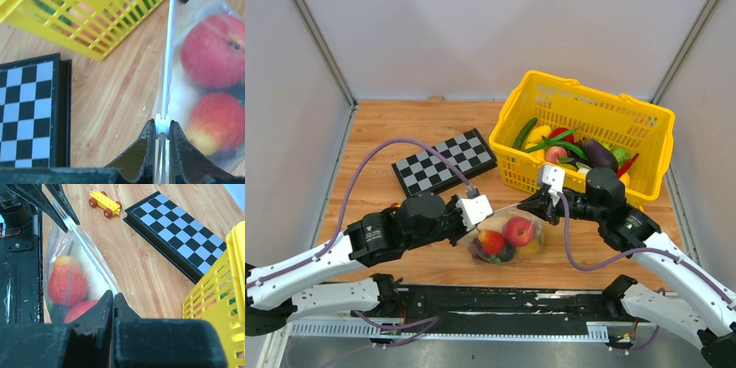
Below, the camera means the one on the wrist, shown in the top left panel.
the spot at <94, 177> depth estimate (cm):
3.4
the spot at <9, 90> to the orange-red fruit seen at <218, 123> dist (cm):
42.8
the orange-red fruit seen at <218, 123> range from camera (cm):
19.2
